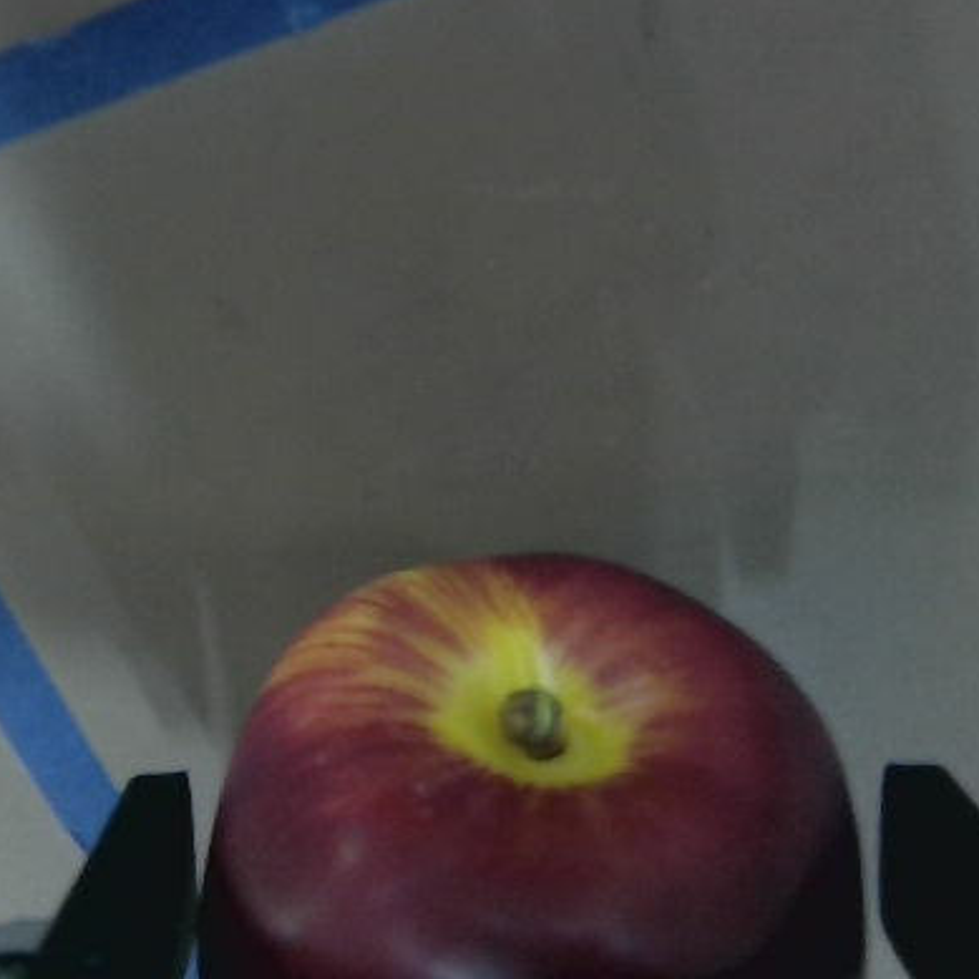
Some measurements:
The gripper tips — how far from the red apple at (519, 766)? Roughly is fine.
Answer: 3 centimeters
